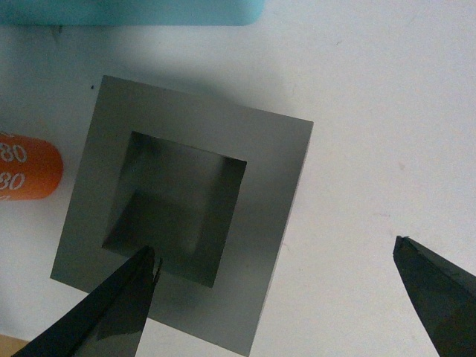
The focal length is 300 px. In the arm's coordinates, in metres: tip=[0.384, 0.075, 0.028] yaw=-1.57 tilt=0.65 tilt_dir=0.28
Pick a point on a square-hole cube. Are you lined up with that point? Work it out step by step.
Square-hole cube: pixel (187, 216)
Going straight down, the gripper lands at: (264, 245)
Error right in the picture ≈ -0.036 m
Error up in the picture ≈ 0.010 m
Picture right, in the arm's axes = (cos(yaw), sin(yaw)) = (cos(-1.57), sin(-1.57)) = (0.001, -1.000)
Picture up, in the arm's axes = (-sin(yaw), cos(yaw)) = (1.000, 0.001)
Move = error right · picture right + error up · picture up = -0.036 · (0.001, -1.000) + 0.010 · (1.000, 0.001) = (0.010, 0.036) m
New position = tip + move = (0.384, 0.075) + (0.010, 0.036) = (0.394, 0.111) m
Length of the move = √(0.010² + 0.036²) = 0.037 m
Lined up (within 0.02 m)? 0.037 ≥ 0.02, so no
